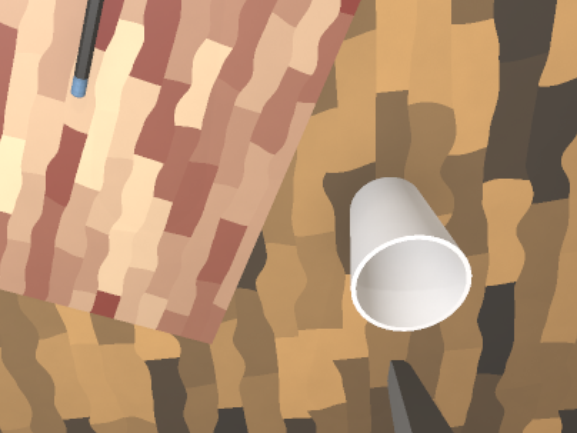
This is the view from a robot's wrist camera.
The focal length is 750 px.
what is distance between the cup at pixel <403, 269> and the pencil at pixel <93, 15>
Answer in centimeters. around 25 centimeters
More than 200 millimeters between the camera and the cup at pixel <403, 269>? yes
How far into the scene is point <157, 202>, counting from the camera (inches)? around 20 inches
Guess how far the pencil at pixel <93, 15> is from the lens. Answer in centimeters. around 44 centimeters
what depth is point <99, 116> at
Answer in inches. around 19 inches
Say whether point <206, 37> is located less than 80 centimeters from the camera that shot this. yes
